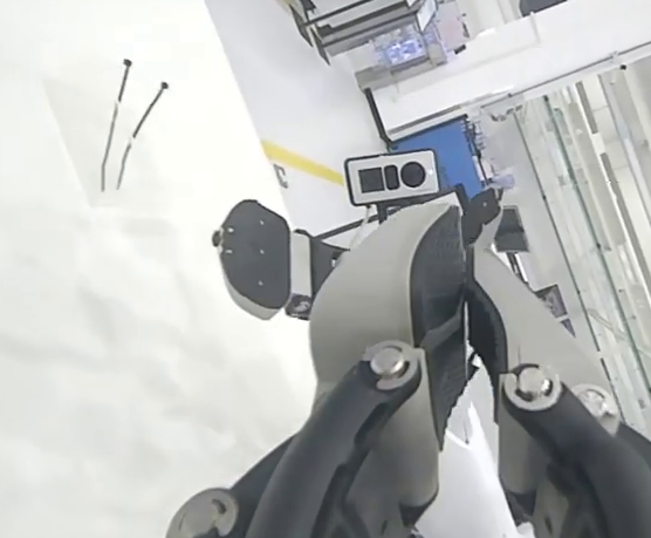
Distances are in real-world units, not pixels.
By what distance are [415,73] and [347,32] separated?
756 mm

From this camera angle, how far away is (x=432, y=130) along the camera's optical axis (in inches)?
189.14

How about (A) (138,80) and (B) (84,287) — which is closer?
(B) (84,287)

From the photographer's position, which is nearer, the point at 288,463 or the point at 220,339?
the point at 288,463

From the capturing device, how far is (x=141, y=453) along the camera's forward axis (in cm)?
37.4

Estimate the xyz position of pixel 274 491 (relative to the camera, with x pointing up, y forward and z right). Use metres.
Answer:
(-0.031, 0.079, -0.006)

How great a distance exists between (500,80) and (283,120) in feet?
7.223

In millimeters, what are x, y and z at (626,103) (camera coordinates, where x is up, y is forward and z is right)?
(1576, 4442, 2824)

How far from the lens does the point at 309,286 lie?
11.29 inches

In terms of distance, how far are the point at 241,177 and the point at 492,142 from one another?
475.6 cm

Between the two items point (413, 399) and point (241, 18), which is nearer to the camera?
point (413, 399)

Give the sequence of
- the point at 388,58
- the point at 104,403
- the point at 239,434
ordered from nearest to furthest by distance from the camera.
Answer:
the point at 104,403 < the point at 239,434 < the point at 388,58

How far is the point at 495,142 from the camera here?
4935 millimetres

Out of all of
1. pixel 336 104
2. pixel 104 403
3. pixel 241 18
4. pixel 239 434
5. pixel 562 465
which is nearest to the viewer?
pixel 562 465

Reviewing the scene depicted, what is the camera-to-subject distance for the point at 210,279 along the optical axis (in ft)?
1.695

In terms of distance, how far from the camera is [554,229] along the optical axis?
4.923 metres

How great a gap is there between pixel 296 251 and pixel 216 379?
0.702 ft

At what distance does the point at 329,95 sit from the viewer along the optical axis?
3.746 metres

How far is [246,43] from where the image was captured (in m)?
2.546

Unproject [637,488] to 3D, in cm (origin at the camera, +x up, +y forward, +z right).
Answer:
(-3.1, 6.6, 4.3)

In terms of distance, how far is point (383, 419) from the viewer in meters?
0.087

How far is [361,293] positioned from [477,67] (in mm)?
4461
